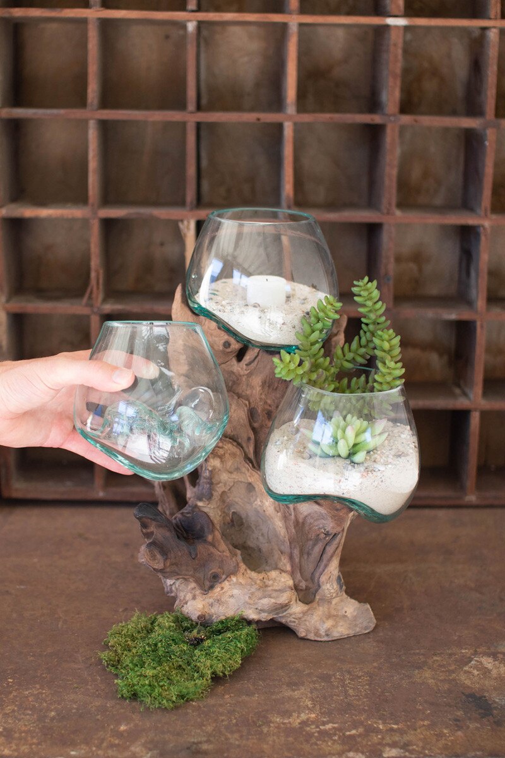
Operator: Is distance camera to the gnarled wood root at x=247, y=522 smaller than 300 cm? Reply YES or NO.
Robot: YES
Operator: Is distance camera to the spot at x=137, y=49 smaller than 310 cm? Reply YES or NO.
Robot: YES
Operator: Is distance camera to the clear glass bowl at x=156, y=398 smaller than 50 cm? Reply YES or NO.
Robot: NO
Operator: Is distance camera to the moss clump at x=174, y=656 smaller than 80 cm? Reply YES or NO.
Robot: NO
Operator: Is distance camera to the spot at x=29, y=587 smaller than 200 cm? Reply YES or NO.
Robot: YES
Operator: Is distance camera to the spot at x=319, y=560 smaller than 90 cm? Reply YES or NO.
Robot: NO
